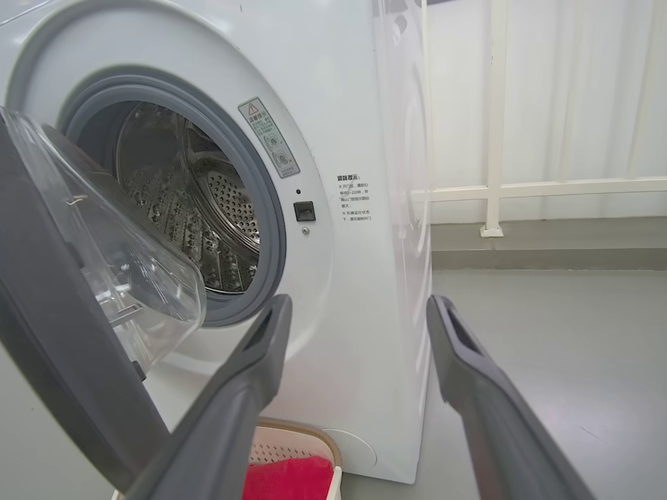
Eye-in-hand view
Point (458, 262) lies at roughly 109 centimeters from the camera.
The z-distance from the camera to point (296, 53) is 29 centimeters.
Along the optical axis, point (654, 132) is offset behind point (319, 216) by 55 centimeters.
